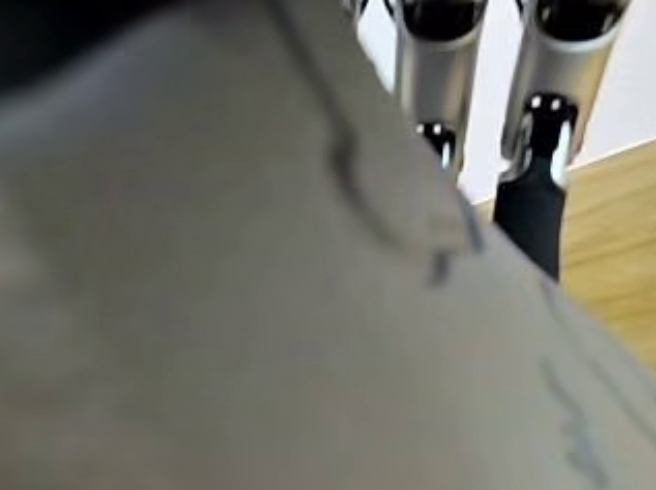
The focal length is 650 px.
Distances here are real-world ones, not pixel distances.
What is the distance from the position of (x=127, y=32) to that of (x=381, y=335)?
3.3 centimetres

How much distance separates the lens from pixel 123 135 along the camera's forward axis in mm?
54

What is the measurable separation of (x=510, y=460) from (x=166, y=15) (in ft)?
0.16

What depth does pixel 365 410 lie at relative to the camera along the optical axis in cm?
4.8

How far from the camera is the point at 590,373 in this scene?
0.231 feet

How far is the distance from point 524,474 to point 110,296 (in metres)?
0.04

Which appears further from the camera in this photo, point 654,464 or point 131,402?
point 654,464

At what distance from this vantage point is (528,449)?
0.06 metres

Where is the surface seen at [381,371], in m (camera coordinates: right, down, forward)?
(0.004, 0.010, 0.051)

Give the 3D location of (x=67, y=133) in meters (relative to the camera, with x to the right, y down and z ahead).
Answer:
(-0.022, -0.009, 0.054)

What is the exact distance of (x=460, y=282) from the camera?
0.200 feet

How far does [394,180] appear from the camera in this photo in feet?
0.20

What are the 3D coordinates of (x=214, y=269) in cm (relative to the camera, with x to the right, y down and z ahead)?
(-0.8, 0.2, 4.8)

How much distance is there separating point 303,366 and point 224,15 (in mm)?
29

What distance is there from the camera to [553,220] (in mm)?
111

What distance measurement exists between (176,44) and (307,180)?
16mm

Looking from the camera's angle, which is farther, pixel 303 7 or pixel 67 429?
pixel 303 7

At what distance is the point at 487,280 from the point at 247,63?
30 millimetres

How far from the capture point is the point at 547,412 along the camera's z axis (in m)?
0.06

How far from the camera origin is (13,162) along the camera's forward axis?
0.173ft
